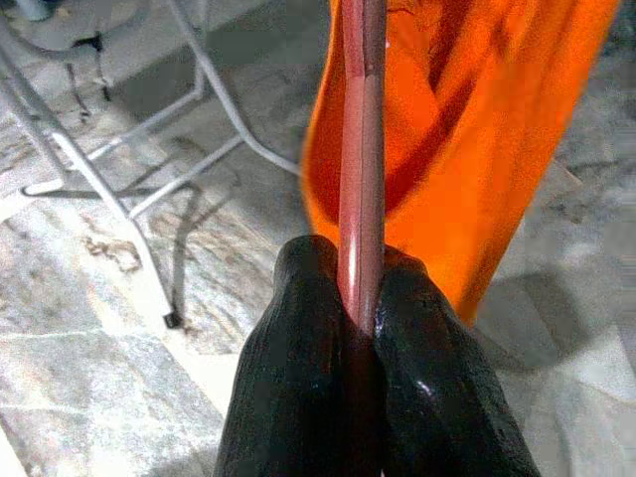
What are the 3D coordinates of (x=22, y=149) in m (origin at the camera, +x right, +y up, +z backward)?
(-0.823, 0.238, -1.098)

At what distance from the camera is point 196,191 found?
1.004 m

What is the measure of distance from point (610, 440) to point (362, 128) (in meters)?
0.902

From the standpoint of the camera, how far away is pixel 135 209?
2.683 ft

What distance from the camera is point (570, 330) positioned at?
84.1 centimetres

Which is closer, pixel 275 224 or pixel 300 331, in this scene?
pixel 300 331

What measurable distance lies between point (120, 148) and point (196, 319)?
56.2cm

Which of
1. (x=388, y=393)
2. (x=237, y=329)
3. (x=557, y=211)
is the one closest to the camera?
(x=388, y=393)

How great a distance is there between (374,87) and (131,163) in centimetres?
110.8

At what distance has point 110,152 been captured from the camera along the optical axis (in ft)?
3.504

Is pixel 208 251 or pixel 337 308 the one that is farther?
pixel 208 251

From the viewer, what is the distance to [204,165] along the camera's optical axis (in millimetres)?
948

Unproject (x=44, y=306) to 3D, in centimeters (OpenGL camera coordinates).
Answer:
(-59.0, -15.0, -84.9)

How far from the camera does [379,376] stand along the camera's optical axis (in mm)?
66

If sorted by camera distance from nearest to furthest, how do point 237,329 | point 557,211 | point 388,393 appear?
point 388,393
point 237,329
point 557,211

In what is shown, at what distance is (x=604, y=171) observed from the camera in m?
1.077

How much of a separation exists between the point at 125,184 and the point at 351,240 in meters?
1.075

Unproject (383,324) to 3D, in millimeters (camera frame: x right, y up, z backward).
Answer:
(10, -14, -66)

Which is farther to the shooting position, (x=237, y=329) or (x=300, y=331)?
(x=237, y=329)

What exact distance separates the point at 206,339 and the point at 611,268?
3.017ft

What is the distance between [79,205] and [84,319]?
12.28 inches

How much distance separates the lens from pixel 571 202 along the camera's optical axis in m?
1.018

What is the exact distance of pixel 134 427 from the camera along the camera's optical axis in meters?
0.723
